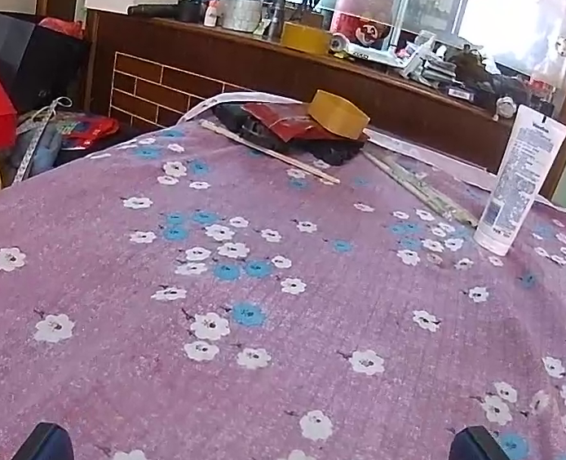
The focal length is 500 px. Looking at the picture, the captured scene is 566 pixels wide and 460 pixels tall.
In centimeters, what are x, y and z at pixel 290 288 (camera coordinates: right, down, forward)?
(0.6, 4.1, 35.5)

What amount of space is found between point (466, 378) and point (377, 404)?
79mm

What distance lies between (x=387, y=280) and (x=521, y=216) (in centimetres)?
20.2

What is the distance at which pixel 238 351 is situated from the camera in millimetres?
282

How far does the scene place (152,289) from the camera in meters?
0.314

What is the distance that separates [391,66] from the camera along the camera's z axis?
99.5 cm

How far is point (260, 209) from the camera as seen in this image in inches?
18.12

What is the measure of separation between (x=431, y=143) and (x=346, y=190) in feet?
1.568

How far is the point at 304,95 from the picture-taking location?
40.47 inches

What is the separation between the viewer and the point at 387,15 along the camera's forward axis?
109.1 centimetres

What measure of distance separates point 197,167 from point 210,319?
25.0 cm

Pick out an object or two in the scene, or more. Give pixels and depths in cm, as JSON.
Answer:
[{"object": "dark red packet", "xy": [283, 126], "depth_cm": 57.6}, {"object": "tape roll", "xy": [340, 115], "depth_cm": 60.3}, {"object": "white tube", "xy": [519, 181], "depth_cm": 48.5}, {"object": "purple flowered cloth", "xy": [270, 344], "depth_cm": 29.4}]

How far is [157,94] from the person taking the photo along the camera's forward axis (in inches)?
47.75

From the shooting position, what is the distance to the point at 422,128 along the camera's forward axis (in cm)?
95.3

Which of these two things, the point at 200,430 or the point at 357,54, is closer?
the point at 200,430

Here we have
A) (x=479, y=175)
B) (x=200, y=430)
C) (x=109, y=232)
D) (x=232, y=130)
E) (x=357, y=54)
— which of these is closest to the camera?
(x=200, y=430)

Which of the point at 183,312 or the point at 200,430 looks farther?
the point at 183,312

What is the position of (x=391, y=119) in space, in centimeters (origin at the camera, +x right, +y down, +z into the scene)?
(21.6, -22.4, 97.4)
